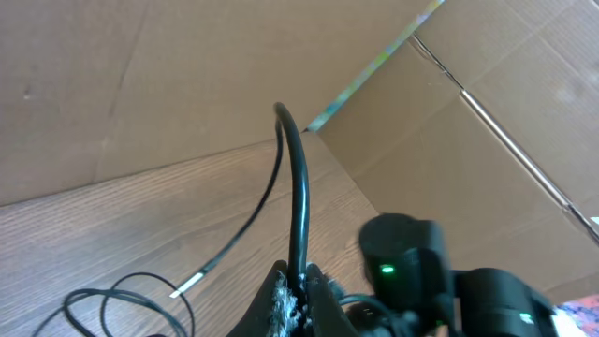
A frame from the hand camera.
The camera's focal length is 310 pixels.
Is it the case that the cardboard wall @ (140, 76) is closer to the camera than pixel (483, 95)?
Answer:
yes
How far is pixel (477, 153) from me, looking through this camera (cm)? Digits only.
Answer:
84.0
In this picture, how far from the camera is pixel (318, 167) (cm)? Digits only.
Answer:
100.2
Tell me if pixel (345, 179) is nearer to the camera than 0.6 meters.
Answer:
no
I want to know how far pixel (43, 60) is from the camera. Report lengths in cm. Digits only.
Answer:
31.5
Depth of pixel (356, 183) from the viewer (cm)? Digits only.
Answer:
107.9
